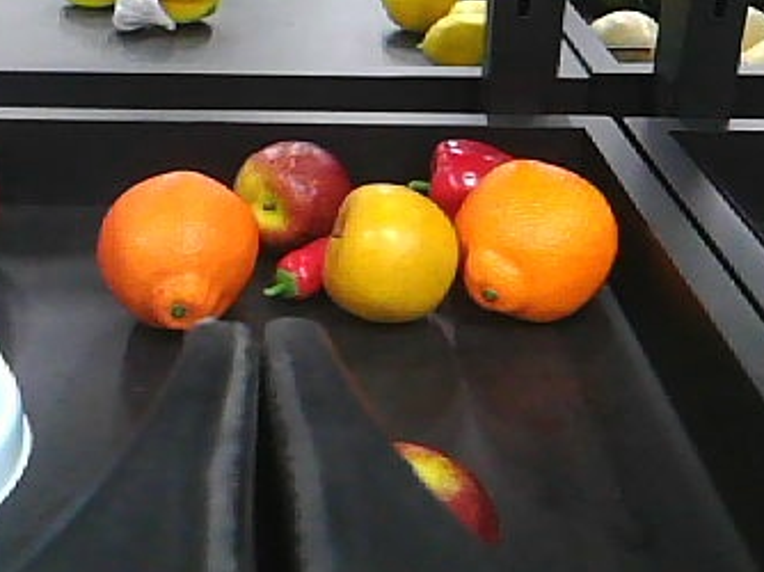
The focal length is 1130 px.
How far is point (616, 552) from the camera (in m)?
0.493
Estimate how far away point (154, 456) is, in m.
0.089
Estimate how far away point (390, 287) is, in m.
0.634
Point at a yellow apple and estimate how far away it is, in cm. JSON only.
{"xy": [390, 252], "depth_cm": 63.3}
